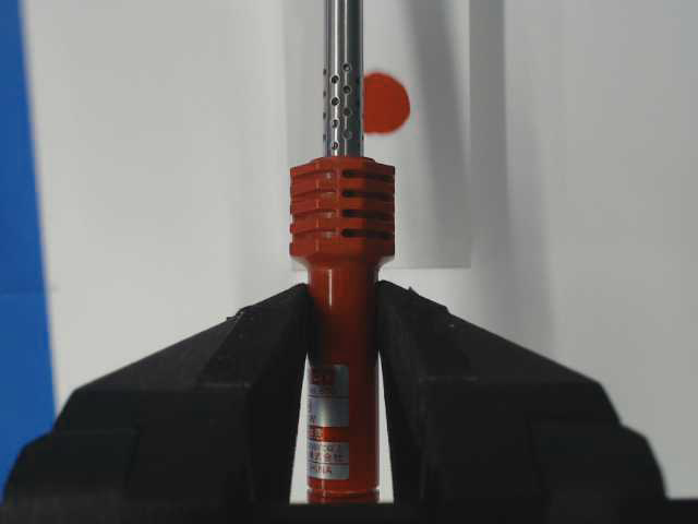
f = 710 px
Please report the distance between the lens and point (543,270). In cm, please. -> About 23.1 centimeters from the camera.
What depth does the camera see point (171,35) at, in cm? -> Roughly 23.0 centimeters from the viewpoint.
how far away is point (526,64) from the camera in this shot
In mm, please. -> Around 227 millimeters.
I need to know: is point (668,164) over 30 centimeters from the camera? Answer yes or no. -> no
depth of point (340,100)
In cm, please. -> I'd say 16.0 centimeters.
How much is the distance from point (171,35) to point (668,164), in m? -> It comes to 0.166 meters.
